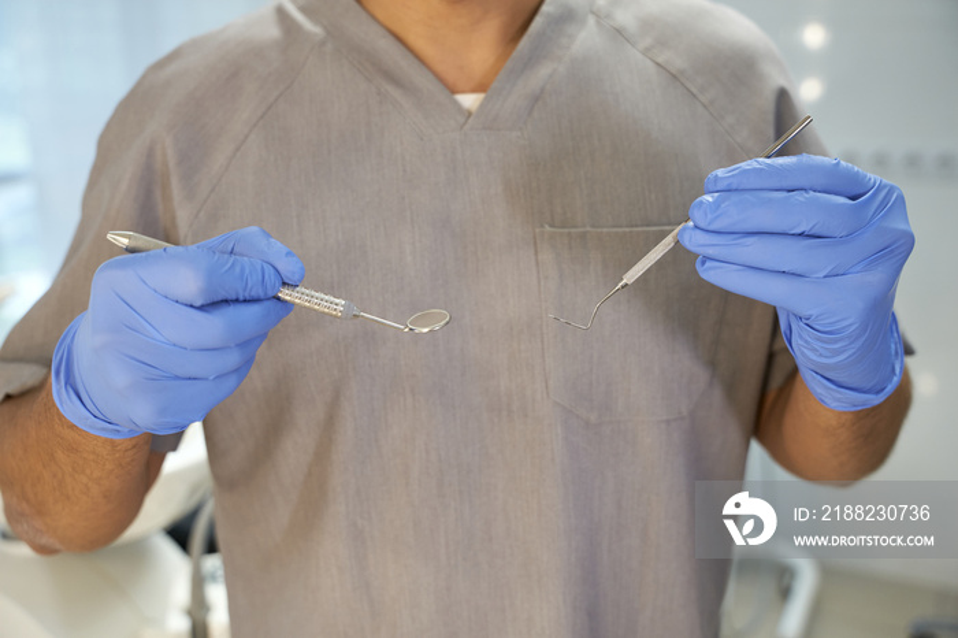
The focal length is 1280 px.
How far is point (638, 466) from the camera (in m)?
0.816
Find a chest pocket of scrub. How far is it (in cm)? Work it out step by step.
Location: (627, 327)
Opposite edges: (572, 229), (675, 416)
Span in pixels = √((675 − 572)² + (416 − 229)²) = 213 px
Real span ≈ 13.5 cm
Depth = focal length × real span ÷ span in pixels = 1280 × 13.5 ÷ 213 = 81.1 cm
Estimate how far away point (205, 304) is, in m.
0.693
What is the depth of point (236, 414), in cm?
81.3
